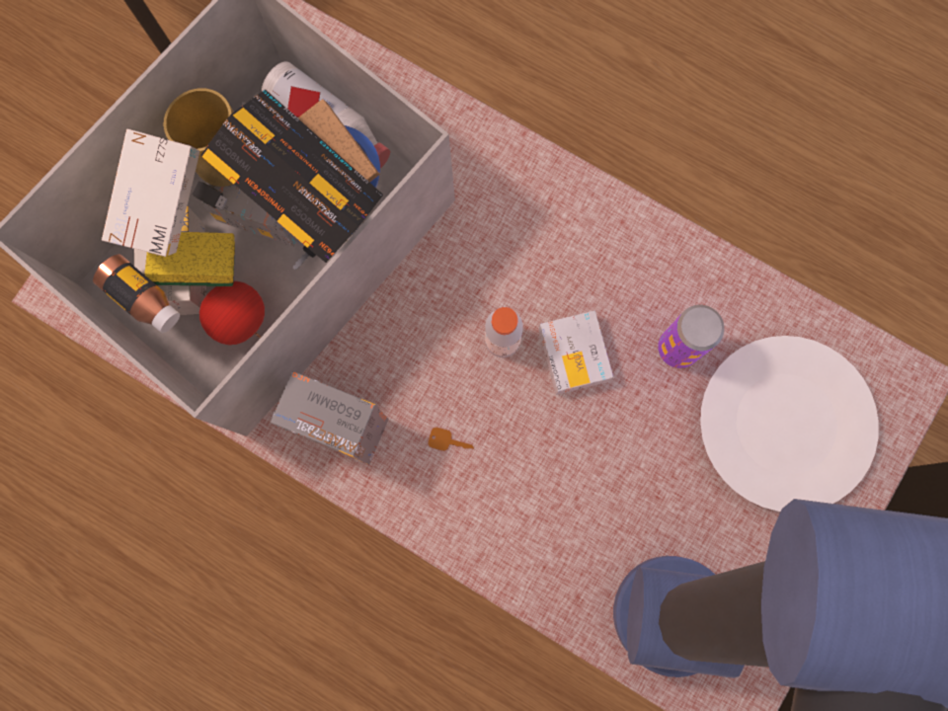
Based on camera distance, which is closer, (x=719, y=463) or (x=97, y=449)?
(x=719, y=463)

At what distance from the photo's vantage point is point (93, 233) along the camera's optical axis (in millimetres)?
1201

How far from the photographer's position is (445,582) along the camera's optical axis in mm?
1813

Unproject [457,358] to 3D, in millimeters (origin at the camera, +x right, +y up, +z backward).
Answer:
(-20, -4, -1235)

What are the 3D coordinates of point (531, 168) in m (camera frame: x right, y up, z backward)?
(0.075, 0.243, -1.276)

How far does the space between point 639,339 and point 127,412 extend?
1.085m

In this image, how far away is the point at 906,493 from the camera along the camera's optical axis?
168.7 centimetres

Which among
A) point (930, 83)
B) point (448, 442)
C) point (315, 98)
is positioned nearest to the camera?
point (315, 98)

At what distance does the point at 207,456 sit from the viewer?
6.094ft

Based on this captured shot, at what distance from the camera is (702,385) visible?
1.225 meters

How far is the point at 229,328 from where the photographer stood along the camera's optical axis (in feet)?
3.841

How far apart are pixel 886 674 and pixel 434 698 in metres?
1.370

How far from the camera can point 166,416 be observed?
6.140 feet

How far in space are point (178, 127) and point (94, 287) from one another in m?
0.251

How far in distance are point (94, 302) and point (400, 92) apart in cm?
47.3

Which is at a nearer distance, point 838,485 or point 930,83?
point 838,485

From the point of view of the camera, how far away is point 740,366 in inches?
47.89

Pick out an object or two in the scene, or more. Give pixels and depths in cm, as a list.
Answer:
- box [291, 174]: 99.3 cm
- key [444, 439]: 121.5 cm
